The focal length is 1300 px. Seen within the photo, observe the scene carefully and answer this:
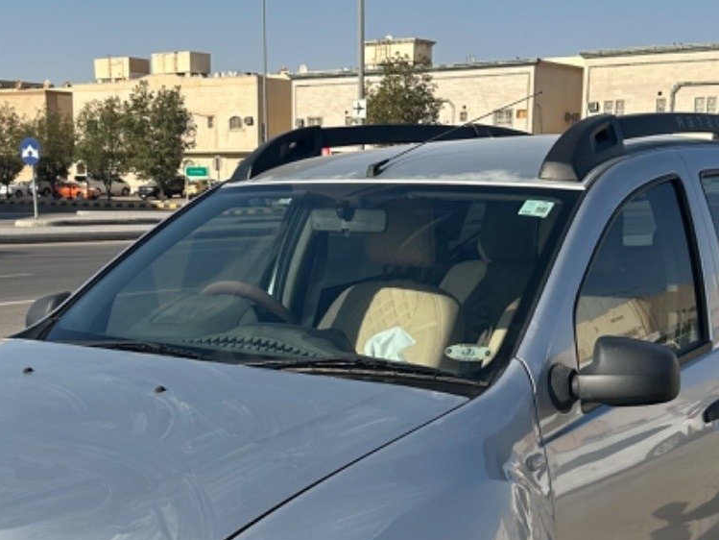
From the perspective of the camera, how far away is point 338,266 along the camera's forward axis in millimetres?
3742

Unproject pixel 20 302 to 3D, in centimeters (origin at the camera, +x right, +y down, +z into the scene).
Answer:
(-410, 39, 1558)

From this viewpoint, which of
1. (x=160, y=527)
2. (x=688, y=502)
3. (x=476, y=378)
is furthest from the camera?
(x=688, y=502)

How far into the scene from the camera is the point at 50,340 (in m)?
3.71

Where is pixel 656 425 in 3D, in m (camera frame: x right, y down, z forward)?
(0.77, 0.40, 3.37)

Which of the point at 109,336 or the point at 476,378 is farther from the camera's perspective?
the point at 109,336

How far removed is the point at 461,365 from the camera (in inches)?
122

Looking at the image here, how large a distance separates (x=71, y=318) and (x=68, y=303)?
160mm

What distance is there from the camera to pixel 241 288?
12.5 ft

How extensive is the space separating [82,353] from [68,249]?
82.7 feet

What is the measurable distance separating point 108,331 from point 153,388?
695 mm

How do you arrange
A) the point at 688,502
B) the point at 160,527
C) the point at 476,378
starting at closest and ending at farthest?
the point at 160,527 → the point at 476,378 → the point at 688,502

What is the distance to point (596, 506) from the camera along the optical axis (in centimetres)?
308

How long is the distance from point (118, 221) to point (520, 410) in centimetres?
4296

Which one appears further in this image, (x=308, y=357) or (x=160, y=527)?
(x=308, y=357)

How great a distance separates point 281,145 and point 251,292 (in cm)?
103

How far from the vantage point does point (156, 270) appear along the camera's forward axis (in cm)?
401

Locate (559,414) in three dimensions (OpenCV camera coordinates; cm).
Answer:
(46, 34, 302)

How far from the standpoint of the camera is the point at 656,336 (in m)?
3.60

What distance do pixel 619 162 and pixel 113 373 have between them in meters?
1.52

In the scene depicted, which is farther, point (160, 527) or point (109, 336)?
point (109, 336)

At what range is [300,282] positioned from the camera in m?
3.80

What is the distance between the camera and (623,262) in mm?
3531
